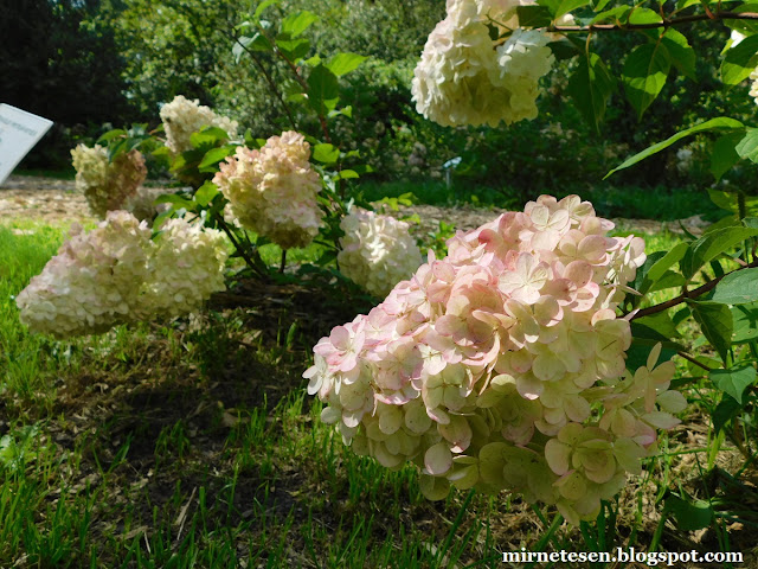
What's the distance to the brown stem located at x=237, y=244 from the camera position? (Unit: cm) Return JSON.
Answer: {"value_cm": 118.3}
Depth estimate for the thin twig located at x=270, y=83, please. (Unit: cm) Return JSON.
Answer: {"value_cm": 114.9}
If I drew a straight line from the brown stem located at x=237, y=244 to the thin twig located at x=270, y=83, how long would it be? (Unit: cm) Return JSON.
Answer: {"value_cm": 20.9}
